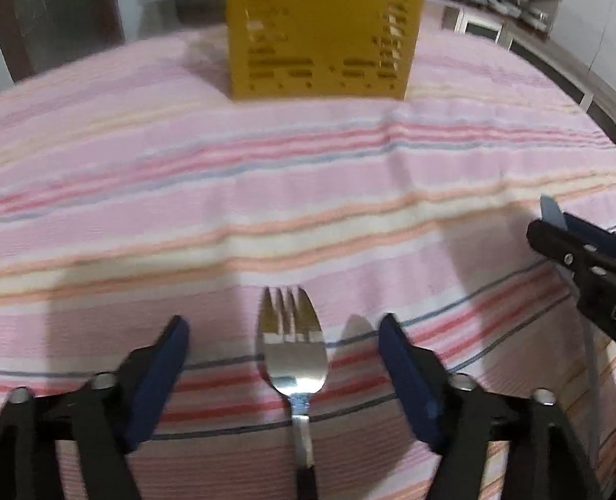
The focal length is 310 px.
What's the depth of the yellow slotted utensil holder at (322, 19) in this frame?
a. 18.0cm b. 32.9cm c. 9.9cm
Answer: a.
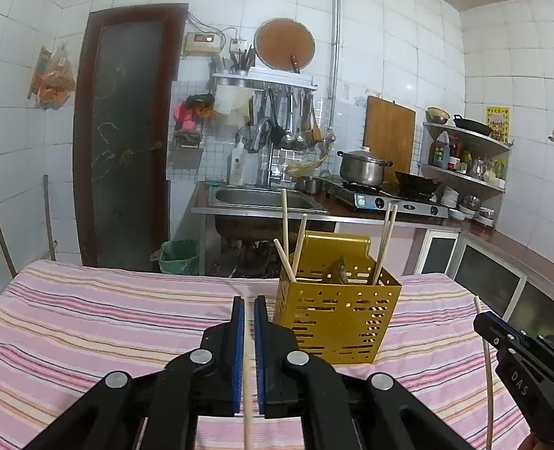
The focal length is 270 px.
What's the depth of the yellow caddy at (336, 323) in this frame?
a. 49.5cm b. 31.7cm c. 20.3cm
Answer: b.
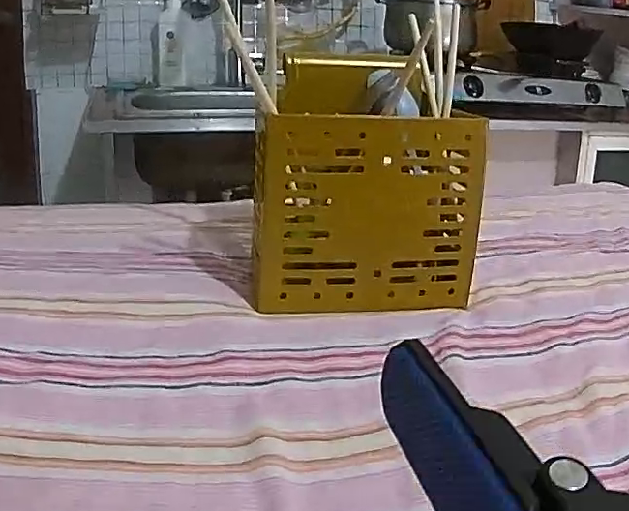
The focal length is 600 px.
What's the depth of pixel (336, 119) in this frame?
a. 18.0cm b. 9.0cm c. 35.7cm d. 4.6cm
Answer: c.
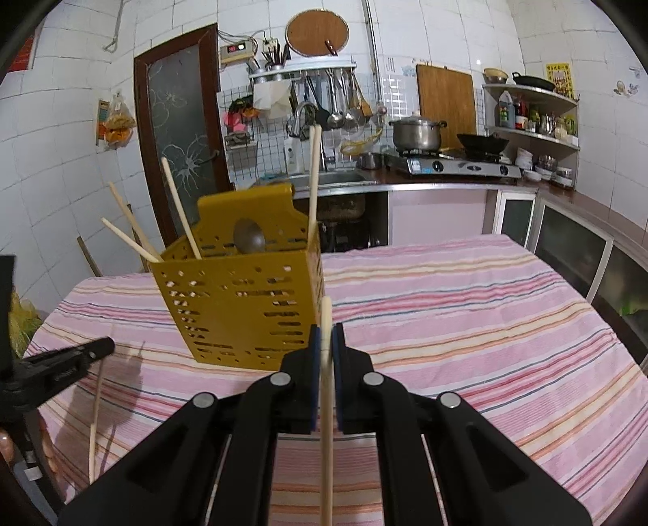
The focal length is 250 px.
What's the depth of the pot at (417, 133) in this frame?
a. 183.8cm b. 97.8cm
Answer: b.
